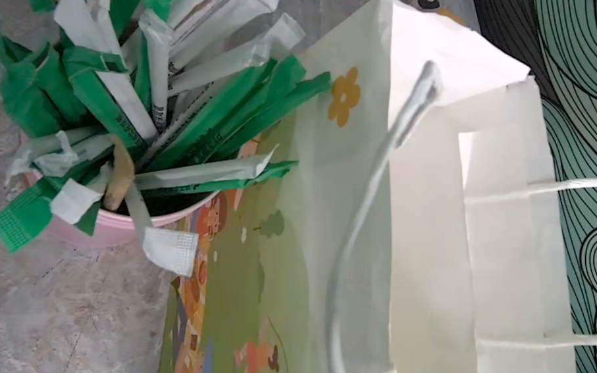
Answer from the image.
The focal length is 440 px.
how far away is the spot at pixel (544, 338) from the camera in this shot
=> Roughly 22.8 centimeters from the viewpoint.
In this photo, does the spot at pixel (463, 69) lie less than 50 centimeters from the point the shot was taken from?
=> yes
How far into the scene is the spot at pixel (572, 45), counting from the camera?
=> About 62.2 centimeters from the camera.
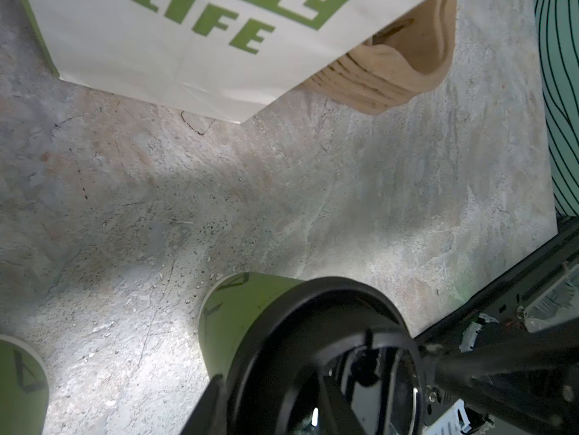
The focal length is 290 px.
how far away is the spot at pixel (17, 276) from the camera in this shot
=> Roughly 14.4 centimeters from the viewpoint.
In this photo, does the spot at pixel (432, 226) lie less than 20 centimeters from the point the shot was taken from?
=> no
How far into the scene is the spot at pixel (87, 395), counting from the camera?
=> About 16.0 centimeters from the camera.
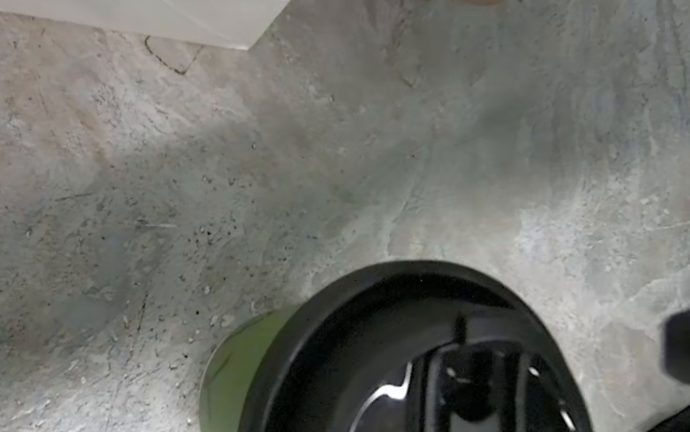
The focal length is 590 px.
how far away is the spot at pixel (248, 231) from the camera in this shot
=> Roughly 23.4 centimeters from the viewpoint.
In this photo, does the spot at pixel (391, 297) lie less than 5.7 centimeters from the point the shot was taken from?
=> no
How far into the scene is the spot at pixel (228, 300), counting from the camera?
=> About 22.7 centimeters from the camera.
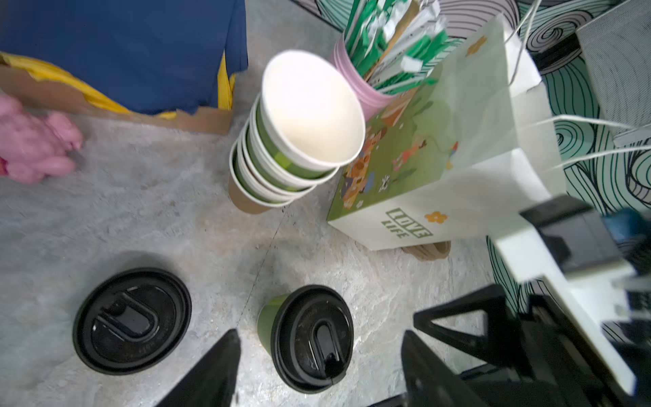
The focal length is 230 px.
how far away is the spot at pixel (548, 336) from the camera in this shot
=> Roughly 14.9 centimeters from the viewpoint.
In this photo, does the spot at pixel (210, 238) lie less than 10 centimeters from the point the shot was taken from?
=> no
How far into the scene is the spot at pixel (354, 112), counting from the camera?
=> About 19.2 centimeters from the camera.
